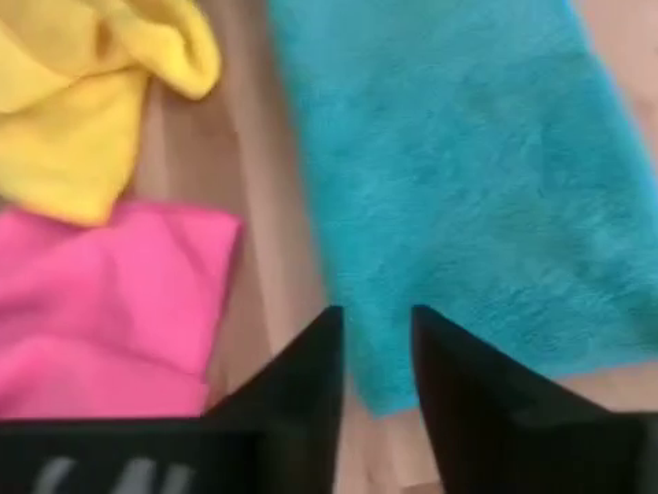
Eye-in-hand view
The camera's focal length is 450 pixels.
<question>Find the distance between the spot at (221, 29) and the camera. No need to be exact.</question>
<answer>The camera is separated from the spot at (221, 29) by 27 centimeters.</answer>
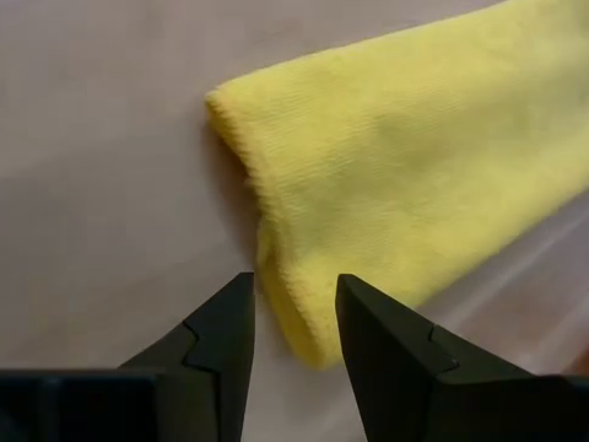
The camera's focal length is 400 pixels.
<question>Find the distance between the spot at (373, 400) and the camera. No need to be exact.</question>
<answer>The camera is separated from the spot at (373, 400) by 8 centimeters.</answer>
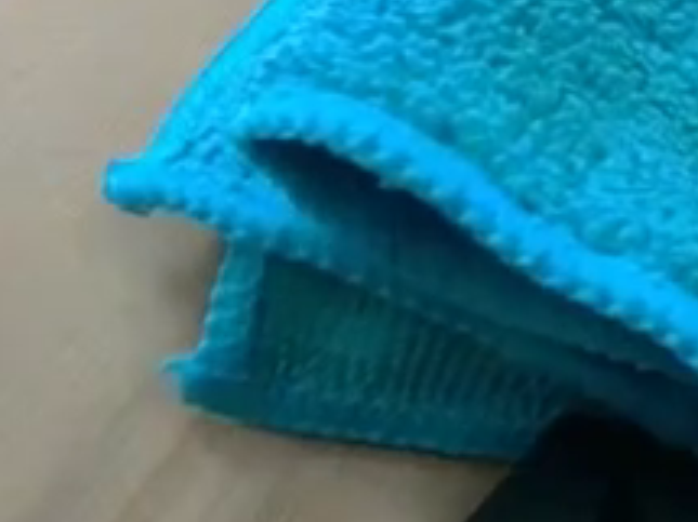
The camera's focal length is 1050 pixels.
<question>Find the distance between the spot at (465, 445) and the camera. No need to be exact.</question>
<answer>The camera is separated from the spot at (465, 445) by 10 centimeters.</answer>
